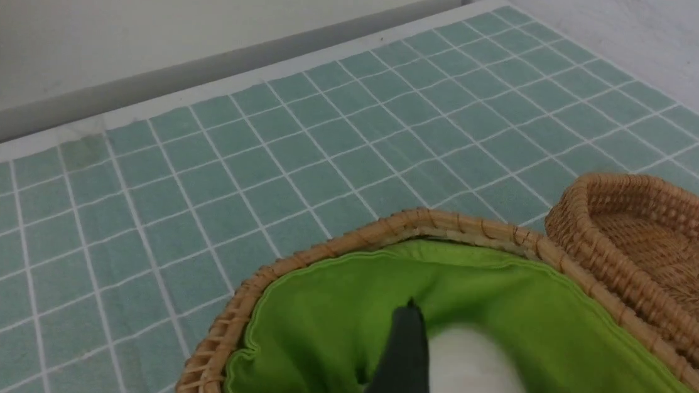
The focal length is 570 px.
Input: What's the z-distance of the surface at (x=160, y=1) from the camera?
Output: Around 79.5 centimeters.
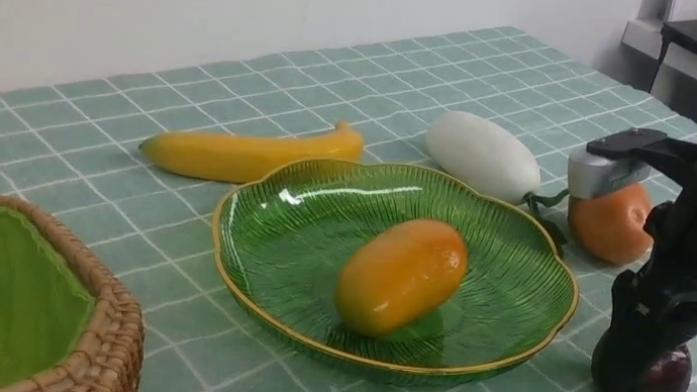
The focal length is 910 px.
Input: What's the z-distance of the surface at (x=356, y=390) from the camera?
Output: Around 57.2 centimeters.
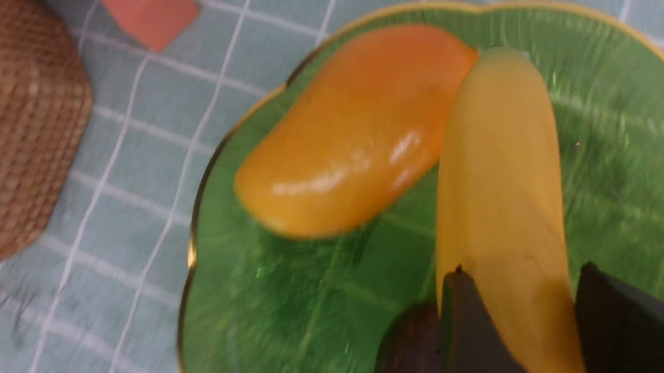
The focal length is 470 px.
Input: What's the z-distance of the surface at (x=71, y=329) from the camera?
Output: Around 27.1 centimeters.
